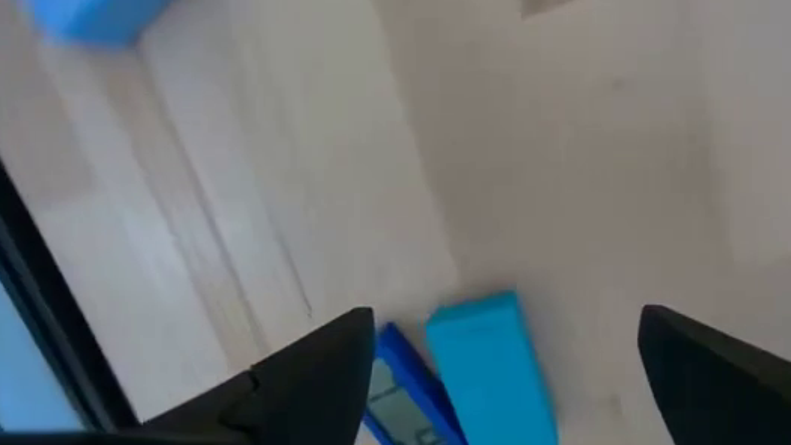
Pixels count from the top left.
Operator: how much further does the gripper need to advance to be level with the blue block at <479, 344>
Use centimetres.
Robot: Around 6 centimetres to go.
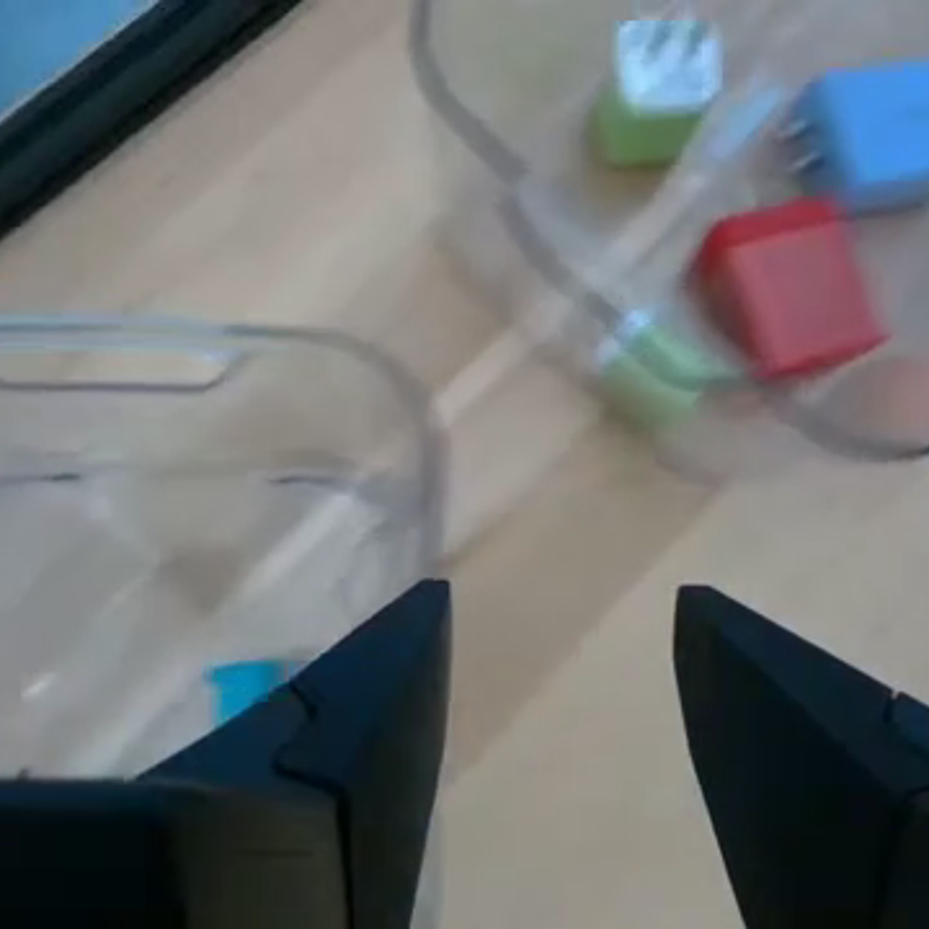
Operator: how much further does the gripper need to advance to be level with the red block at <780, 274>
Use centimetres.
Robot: Around 20 centimetres to go.
